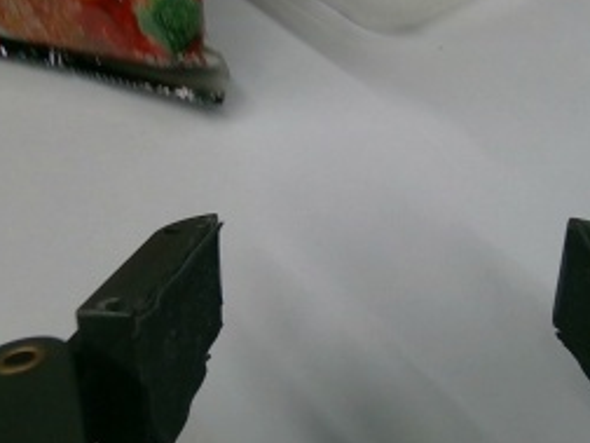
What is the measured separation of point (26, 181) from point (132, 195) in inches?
1.48

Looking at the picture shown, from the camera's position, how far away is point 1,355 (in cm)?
6.8

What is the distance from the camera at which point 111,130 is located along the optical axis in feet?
0.64

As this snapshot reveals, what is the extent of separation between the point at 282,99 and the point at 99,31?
71 millimetres

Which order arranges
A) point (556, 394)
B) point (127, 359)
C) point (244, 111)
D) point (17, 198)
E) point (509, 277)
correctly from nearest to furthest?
point (127, 359), point (556, 394), point (509, 277), point (17, 198), point (244, 111)

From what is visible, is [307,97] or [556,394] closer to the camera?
[556,394]

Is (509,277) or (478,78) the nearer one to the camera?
(509,277)

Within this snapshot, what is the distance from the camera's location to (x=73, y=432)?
2.13 inches

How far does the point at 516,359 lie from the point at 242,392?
0.242 ft

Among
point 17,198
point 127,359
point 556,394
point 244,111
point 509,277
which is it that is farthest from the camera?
point 244,111

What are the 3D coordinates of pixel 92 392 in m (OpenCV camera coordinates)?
(-0.027, 0.023, 0.070)

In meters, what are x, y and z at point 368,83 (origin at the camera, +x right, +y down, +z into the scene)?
(0.030, -0.057, 0.205)

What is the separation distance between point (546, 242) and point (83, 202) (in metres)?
0.15

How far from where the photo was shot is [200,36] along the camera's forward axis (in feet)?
0.60

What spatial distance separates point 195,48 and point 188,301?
12.8 centimetres

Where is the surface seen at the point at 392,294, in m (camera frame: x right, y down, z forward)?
(0.029, 0.021, 0.148)

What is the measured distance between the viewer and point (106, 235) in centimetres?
16.6

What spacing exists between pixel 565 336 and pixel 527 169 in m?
0.10

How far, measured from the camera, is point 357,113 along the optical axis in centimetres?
19.5

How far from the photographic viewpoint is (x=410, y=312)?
14.4cm

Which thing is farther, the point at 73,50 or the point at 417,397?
the point at 73,50

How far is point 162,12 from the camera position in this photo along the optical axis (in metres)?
0.18

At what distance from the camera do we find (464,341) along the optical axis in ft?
0.45
